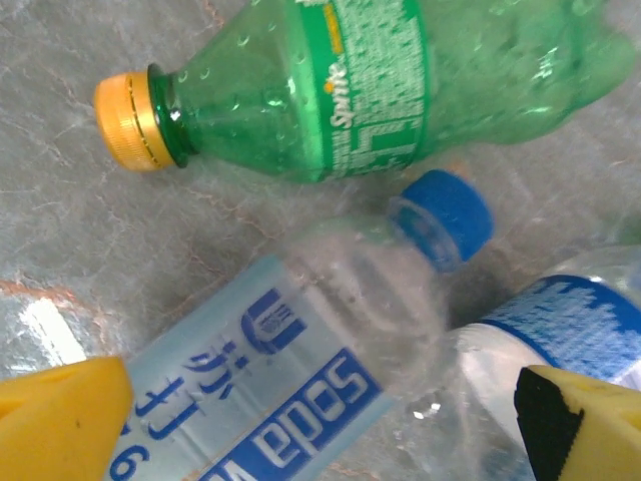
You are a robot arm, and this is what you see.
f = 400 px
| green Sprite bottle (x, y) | (381,90) |
